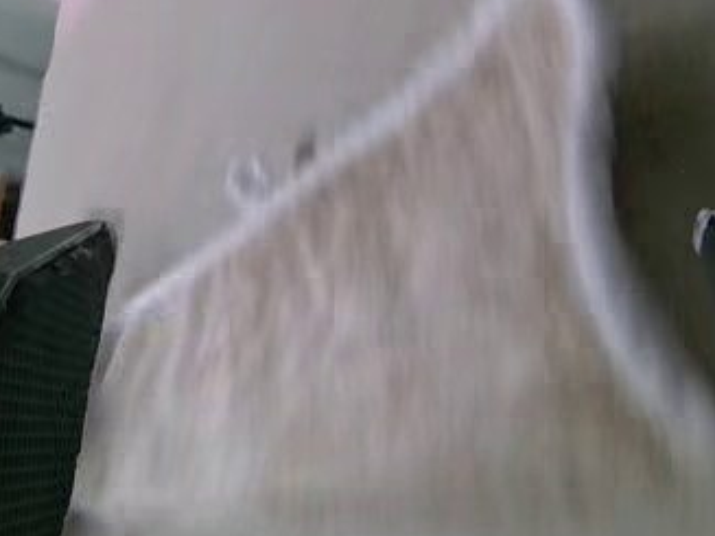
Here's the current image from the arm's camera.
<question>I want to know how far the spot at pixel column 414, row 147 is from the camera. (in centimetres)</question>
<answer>26.1 centimetres.</answer>
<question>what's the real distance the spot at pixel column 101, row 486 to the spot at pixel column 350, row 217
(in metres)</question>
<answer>0.244 metres.</answer>
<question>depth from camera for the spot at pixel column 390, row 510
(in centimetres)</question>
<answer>24.2 centimetres.</answer>
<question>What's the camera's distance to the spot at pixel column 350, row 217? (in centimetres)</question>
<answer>28.6 centimetres.</answer>
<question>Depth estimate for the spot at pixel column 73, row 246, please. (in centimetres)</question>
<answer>9.0 centimetres.</answer>
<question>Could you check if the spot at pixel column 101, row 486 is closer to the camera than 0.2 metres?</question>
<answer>Nope.</answer>
